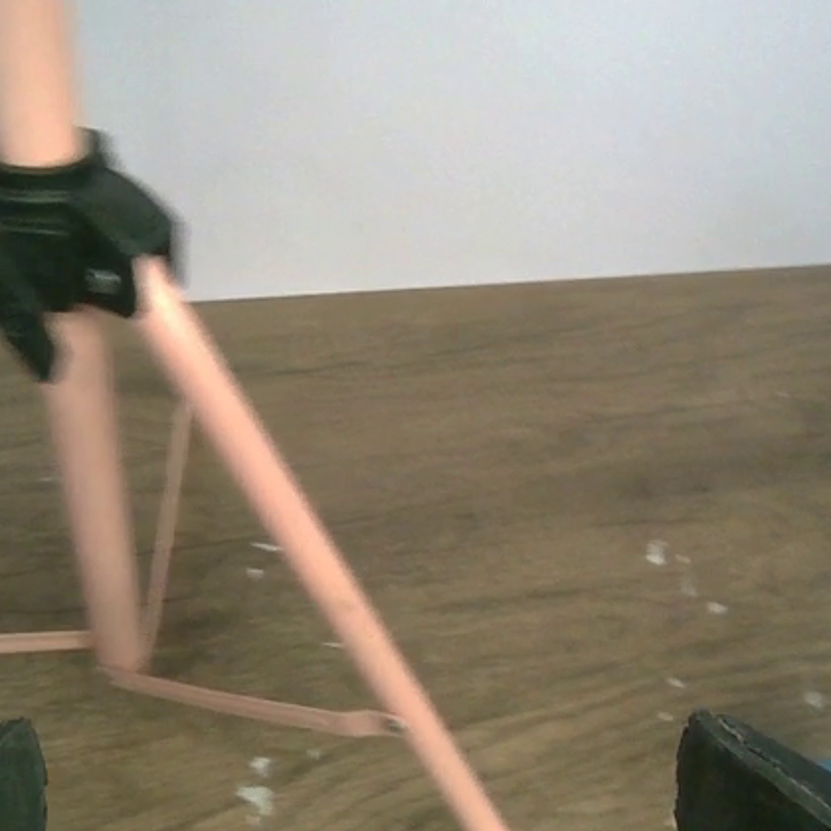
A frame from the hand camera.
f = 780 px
Query: Should the gripper move up or down in the image if it needs to get away from the black plastic hub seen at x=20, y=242?
Result: down
Query: How should the gripper move sideways to get away from the black plastic hub: to the left or to the right?
Result: right
